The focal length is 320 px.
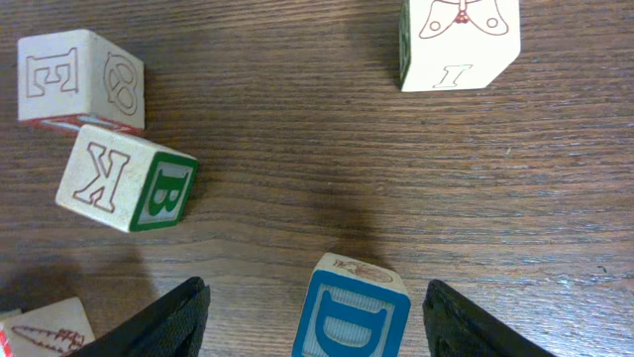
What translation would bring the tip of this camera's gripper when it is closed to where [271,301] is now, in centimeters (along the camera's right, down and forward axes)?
(-1.7, 1.5, 3.3)

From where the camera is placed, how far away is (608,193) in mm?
114

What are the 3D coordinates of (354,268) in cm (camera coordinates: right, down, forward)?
(1.3, 3.0, 10.8)

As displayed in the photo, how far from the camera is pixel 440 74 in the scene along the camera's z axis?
110 mm

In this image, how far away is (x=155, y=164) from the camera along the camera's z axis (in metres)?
0.109

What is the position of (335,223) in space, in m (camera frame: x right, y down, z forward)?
(0.008, 0.018, 0.127)

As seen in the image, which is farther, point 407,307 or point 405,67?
point 405,67

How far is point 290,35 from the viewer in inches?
5.34

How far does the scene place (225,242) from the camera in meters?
0.133

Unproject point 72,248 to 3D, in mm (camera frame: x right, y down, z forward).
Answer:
(-108, 32, 143)

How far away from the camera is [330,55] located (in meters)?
0.132

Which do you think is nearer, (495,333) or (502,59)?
(495,333)

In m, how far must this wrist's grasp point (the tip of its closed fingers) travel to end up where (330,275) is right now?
0.008

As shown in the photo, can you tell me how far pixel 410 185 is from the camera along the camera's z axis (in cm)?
12.4

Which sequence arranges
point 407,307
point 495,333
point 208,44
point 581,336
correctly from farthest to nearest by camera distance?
point 208,44, point 581,336, point 407,307, point 495,333

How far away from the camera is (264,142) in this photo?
133mm

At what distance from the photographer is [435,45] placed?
3.83 inches

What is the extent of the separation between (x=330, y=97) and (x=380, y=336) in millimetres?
88

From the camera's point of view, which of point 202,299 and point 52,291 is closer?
point 202,299

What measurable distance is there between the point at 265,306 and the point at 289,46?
0.108 meters

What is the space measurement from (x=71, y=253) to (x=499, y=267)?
0.178 m

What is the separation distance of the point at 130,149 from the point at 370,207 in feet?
0.290

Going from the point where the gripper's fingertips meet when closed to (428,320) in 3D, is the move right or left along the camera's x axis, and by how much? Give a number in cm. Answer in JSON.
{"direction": "right", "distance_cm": 3.3}

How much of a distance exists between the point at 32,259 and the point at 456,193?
0.186 metres

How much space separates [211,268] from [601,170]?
153 mm

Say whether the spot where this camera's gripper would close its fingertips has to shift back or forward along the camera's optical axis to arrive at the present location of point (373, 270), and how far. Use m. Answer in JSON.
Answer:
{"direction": "forward", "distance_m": 0.018}

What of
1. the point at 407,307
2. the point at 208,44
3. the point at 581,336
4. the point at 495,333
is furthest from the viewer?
the point at 208,44
